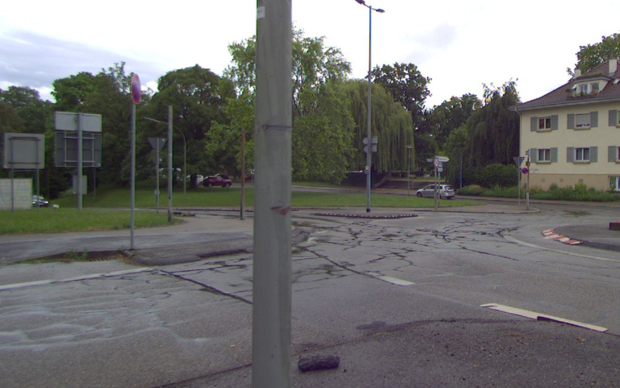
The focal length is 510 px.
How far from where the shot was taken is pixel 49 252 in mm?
10521

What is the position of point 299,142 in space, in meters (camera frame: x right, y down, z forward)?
(-0.84, -4.41, 45.48)

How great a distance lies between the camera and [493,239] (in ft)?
42.6

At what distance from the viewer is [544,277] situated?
7.69 meters

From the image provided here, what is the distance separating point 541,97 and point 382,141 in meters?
22.2

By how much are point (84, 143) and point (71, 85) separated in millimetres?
58510

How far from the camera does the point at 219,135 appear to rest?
49.7 meters

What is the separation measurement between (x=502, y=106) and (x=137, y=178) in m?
54.1

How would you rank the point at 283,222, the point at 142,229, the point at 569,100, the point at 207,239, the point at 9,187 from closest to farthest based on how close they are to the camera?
the point at 283,222, the point at 207,239, the point at 142,229, the point at 9,187, the point at 569,100

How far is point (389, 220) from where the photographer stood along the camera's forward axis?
1931 cm

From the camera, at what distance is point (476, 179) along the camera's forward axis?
184 ft

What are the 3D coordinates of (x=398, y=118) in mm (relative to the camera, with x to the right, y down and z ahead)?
(12230, -10086, 69261)

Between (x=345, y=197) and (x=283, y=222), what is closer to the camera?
(x=283, y=222)

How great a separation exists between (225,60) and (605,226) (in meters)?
38.0

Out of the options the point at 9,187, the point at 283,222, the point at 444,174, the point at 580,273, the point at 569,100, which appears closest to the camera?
the point at 283,222

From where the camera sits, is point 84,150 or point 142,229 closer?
point 142,229

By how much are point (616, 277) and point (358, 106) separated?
60.1 meters

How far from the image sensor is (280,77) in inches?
89.6

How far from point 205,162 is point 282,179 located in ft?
190

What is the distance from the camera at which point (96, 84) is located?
72126 millimetres

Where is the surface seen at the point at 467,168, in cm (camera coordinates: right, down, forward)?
(1798, -273, 5649)

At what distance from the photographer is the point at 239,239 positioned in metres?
12.0

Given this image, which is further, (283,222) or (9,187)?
(9,187)
